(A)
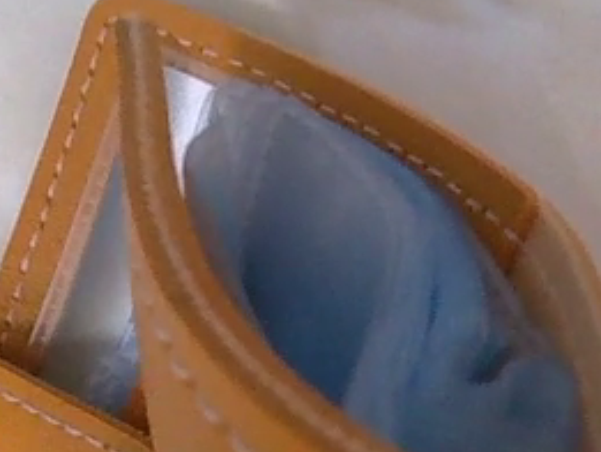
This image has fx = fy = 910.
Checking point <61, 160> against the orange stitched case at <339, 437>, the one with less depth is the orange stitched case at <339, 437>.
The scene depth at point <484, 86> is 10.3 centimeters.
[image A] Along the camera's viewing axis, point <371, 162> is 9.4 centimeters out.
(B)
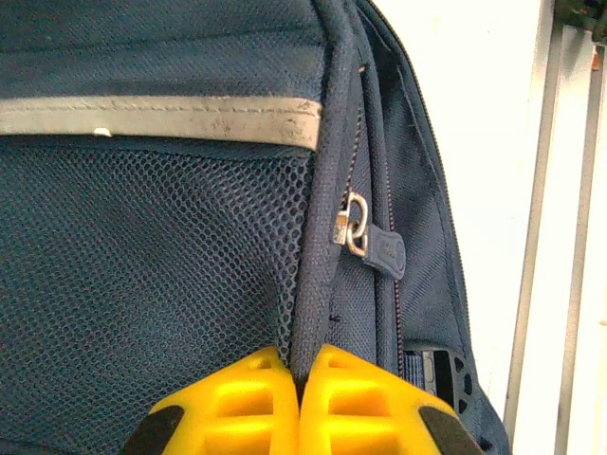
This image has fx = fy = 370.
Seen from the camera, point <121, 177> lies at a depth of 10.0 centimeters.
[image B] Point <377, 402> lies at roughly 7.0 centimeters from the camera.
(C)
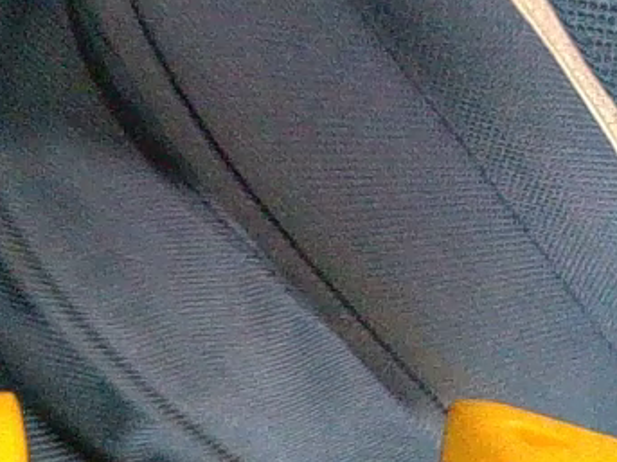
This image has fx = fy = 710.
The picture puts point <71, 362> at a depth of 11.9 centimeters.
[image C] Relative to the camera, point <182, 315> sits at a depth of 12.8 centimeters.
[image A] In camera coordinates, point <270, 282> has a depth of 8.4 centimeters.
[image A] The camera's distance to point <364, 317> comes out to 8.1 centimeters.
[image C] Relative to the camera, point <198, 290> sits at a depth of 12.9 centimeters.
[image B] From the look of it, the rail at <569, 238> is 21.9 centimeters from the camera.
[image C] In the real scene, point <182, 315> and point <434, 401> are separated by 5.7 centimeters, point to point.
